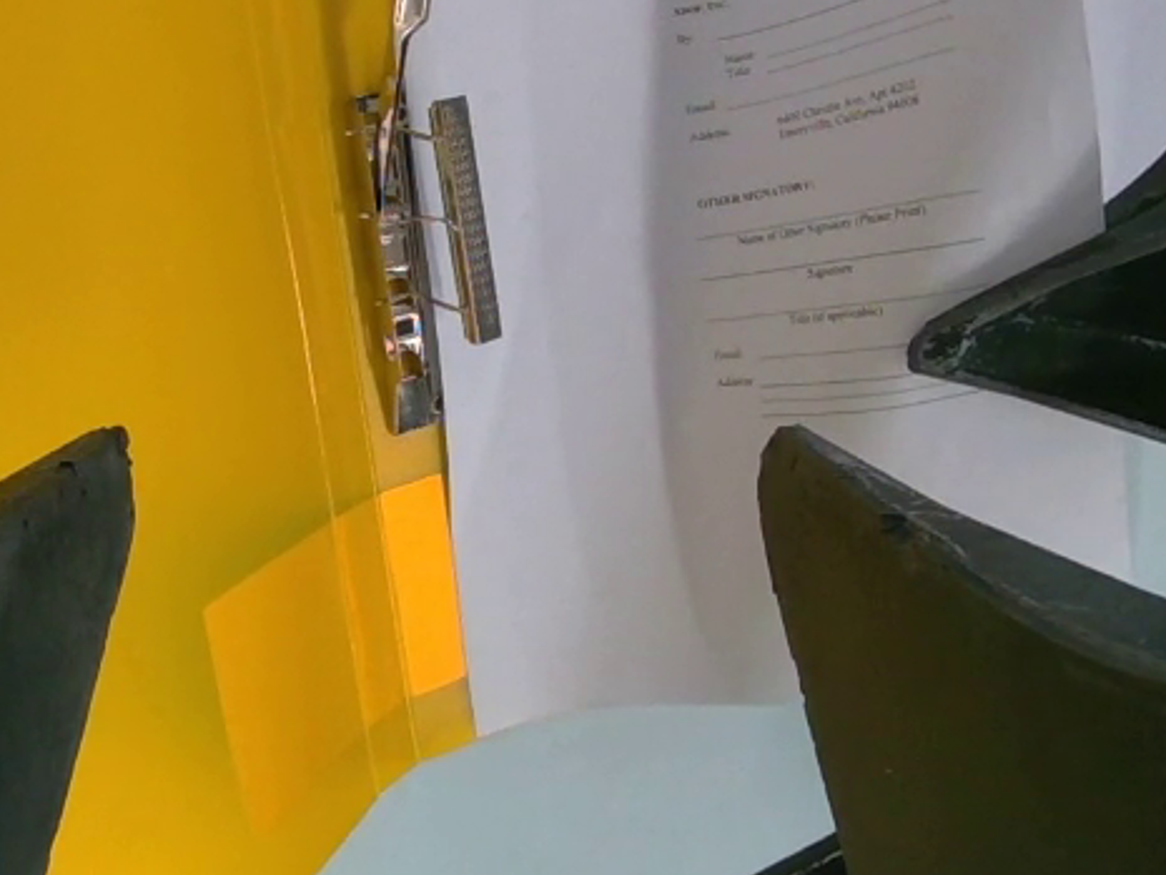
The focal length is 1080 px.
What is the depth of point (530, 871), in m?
0.383
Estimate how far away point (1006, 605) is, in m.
0.085
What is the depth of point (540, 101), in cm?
33.2
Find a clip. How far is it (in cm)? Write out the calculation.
Position in the image: (412, 402)
Opposite edges: (373, 205), (480, 195)
Apparent size = sqrt((480 - 373)**2 + (205 - 195)**2) = 107 px
Physical size ~ 3.0 cm
Depth = focal length * physical size / apparent size = 1080 * 3.0 / 107 = 30.3 cm
